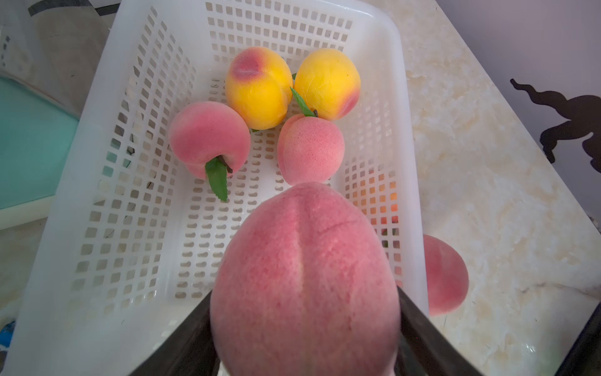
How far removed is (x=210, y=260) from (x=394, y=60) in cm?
28.5

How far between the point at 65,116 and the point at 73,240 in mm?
73

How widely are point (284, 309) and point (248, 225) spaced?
28mm

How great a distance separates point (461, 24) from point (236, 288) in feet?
2.176

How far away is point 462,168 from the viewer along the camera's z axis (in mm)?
339

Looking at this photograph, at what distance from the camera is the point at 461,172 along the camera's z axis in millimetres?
337

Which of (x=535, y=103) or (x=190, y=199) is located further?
(x=535, y=103)

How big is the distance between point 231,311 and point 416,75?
0.427 m

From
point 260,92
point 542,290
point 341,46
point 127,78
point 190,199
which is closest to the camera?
point 127,78

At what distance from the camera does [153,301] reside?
20.0 cm

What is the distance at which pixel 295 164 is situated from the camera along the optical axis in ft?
0.711

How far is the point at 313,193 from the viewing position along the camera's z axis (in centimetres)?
7.6

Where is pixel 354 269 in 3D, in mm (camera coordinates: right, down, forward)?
(17, 23, 66)

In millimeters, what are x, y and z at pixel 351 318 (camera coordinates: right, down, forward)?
(15, 35, 62)

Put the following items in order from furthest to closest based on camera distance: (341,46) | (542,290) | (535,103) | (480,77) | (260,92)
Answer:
1. (535,103)
2. (480,77)
3. (542,290)
4. (341,46)
5. (260,92)

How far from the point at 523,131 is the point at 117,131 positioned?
606mm

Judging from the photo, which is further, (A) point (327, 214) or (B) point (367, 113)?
(B) point (367, 113)

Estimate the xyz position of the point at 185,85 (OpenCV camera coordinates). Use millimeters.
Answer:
(-128, -107, 232)

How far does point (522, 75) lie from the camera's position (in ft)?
1.379

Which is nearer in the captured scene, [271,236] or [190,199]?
[271,236]

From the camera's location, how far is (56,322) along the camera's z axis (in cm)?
12.5

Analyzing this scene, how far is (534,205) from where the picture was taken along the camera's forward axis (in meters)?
0.355

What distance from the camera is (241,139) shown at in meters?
0.204
